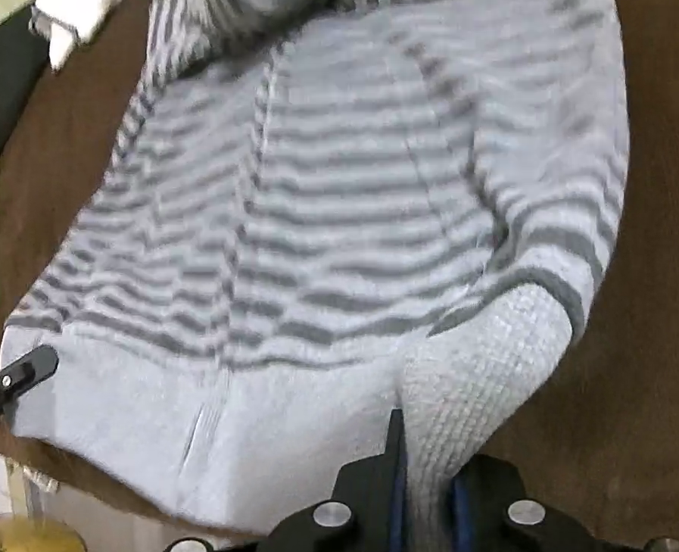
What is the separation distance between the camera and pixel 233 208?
0.930 feet

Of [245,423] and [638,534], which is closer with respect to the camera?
[638,534]

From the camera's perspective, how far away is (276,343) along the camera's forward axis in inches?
9.42

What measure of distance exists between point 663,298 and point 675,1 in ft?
0.577

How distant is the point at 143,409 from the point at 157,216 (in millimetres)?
152

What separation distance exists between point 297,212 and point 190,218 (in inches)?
3.78

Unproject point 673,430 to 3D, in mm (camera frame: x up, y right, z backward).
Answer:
(-63, 134, -147)

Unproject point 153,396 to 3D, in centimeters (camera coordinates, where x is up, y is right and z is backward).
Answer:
(-6.5, -10.8, -24.4)

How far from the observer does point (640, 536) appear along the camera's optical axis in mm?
145

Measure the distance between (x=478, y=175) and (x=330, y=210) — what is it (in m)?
0.083

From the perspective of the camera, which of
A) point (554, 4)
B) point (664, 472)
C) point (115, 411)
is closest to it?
point (664, 472)

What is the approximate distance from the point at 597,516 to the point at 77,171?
1.957ft

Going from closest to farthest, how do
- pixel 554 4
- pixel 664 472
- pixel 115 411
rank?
pixel 664 472, pixel 554 4, pixel 115 411

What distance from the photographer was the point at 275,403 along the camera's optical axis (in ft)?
0.717

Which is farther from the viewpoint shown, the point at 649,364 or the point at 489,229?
the point at 489,229

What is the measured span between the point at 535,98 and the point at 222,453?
0.233m

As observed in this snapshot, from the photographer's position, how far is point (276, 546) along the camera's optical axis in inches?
2.75

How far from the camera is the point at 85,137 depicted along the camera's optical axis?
1.682ft

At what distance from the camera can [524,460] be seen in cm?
17.7

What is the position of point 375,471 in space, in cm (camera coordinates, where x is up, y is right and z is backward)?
(-4.1, 0.7, -9.3)

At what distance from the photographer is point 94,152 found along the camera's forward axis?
0.480 meters

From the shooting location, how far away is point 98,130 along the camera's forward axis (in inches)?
19.40

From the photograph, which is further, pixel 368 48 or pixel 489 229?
pixel 368 48
